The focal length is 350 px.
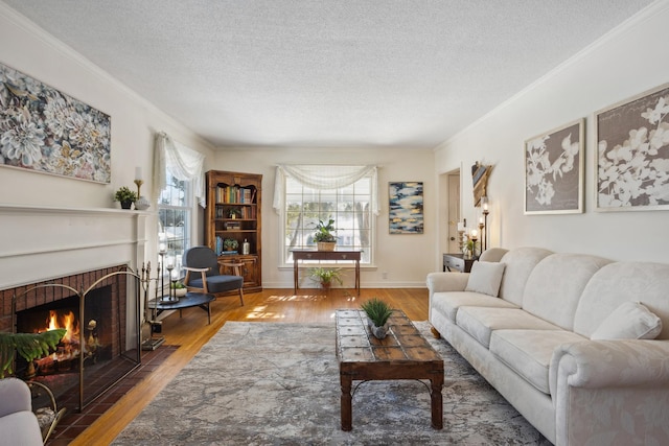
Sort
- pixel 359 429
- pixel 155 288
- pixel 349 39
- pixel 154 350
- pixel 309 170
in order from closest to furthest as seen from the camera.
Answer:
pixel 359 429
pixel 349 39
pixel 154 350
pixel 155 288
pixel 309 170

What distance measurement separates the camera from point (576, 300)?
7.94 ft

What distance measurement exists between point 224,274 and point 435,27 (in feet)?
14.8

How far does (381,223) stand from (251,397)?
4224mm

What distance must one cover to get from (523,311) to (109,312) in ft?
11.3

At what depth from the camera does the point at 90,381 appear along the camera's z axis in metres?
2.55

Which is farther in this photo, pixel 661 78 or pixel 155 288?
pixel 155 288

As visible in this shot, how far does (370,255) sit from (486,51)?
406 centimetres

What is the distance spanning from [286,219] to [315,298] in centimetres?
154

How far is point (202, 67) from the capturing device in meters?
2.90

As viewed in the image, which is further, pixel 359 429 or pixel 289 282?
pixel 289 282

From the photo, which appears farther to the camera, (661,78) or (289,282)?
(289,282)

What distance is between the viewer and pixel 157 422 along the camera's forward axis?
6.79 feet

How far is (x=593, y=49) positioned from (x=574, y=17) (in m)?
0.54

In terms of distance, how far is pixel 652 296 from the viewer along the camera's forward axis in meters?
1.93

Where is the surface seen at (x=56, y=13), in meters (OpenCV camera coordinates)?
(-1.70, -1.29, 2.14)

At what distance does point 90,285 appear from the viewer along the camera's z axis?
8.77 ft

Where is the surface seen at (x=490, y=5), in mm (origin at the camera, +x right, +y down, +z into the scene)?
(924, -1286, 2068)

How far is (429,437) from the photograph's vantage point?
75.7 inches

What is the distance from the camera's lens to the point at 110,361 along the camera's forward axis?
9.46 feet

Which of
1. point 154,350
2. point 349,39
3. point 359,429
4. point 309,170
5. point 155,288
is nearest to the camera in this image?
point 359,429

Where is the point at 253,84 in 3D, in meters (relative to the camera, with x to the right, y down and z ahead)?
(-0.75, -1.29, 3.24)

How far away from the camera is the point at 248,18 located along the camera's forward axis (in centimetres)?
221
